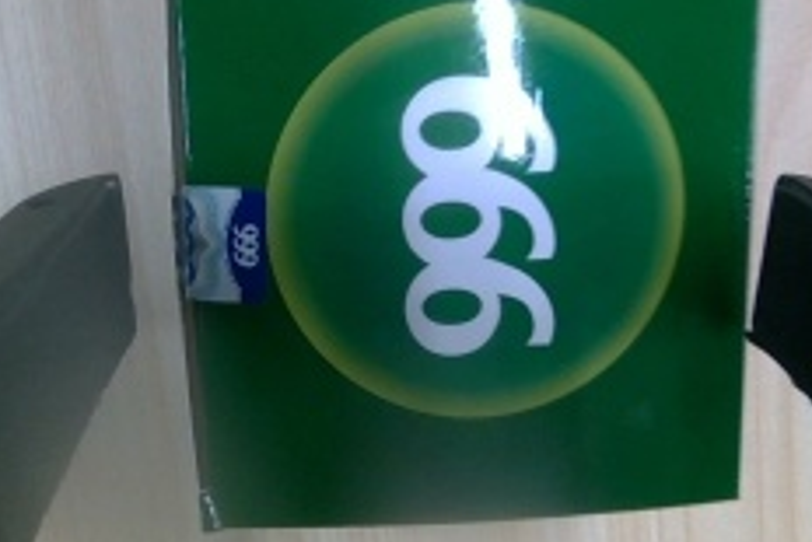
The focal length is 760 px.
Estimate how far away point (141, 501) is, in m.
0.183
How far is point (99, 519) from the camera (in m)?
0.183
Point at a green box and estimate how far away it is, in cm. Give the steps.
Pixel: (463, 61)
Endpoints: (184, 207), (747, 192)
Apparent size = sqrt((747 - 184)^2 + (207 - 192)^2) = 563 px
Physical size: about 7.5 cm
Distance = focal length * physical size / apparent size = 760 * 7.5 / 563 = 10.1 cm
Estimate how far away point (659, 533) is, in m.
0.191
